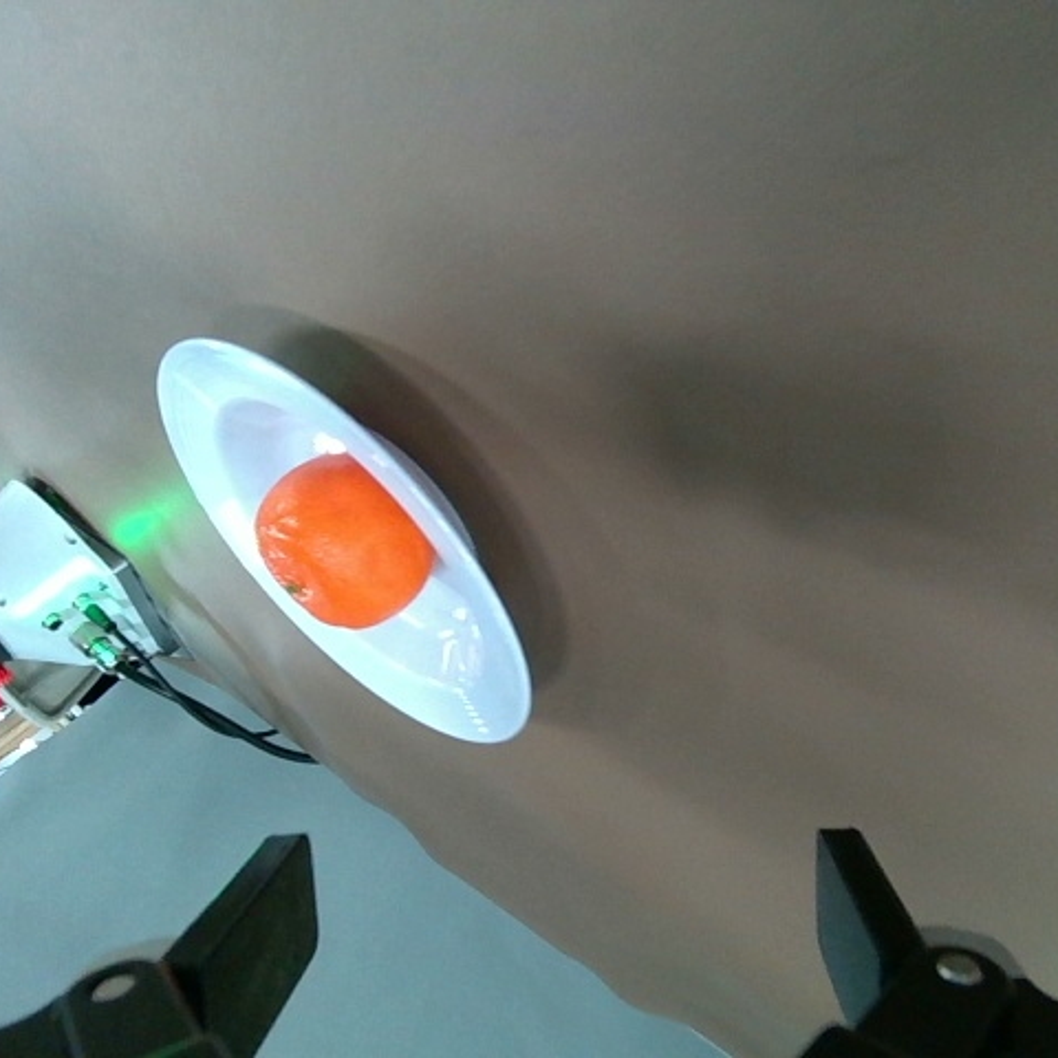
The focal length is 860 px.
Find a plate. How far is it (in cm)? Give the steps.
Position in the image: (245, 419)
Edges: (165, 354), (528, 718)
Apparent span = √((528 - 165)² + (718 - 354)²) = 514 px
Physical span ≈ 21.1 cm
Depth = focal length · physical span / apparent span = 860 · 21.1 / 514 = 35.3 cm
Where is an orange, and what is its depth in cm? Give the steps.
Position in the image: (338, 541)
Edges: (281, 478), (399, 609)
Apparent span = √((399 - 281)² + (609 - 478)²) = 176 px
Physical span ≈ 7.0 cm
Depth = focal length · physical span / apparent span = 860 · 7.0 / 176 = 34.2 cm
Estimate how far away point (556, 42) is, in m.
0.193
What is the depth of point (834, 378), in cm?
20.4
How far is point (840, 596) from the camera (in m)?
0.249
